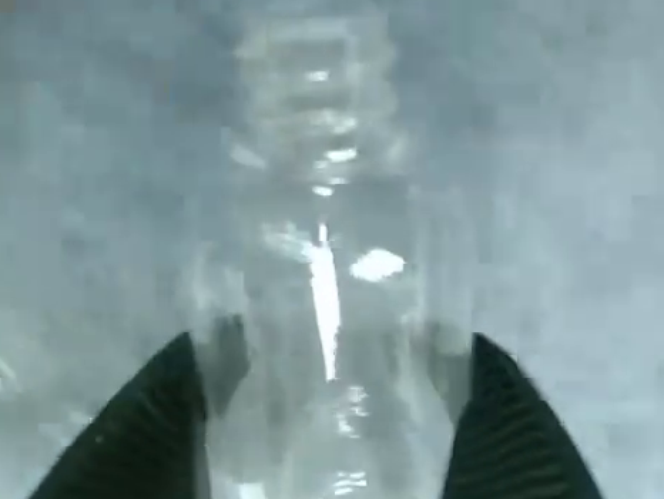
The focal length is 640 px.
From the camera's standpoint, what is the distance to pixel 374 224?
107 mm

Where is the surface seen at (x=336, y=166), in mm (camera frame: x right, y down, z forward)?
(1, -13, 103)

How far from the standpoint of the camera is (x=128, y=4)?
10.0 cm

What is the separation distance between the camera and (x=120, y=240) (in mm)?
122

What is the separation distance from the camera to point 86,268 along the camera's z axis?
0.127 m

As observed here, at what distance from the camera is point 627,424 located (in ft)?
0.425

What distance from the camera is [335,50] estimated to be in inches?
3.87

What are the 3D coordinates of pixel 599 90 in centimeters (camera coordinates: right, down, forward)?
(4.2, -2.5, 9.8)

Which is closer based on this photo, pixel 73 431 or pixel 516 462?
pixel 516 462

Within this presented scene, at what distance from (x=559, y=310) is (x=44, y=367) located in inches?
4.19

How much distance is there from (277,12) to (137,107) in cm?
2.9

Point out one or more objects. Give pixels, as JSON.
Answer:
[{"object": "uncapped bottle", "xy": [322, 305]}]

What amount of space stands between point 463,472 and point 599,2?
0.230 feet

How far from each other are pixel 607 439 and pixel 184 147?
10.2 centimetres

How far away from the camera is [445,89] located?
10.1 centimetres

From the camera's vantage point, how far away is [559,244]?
0.112 meters

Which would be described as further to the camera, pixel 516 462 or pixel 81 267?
pixel 81 267

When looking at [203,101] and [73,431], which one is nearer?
[203,101]
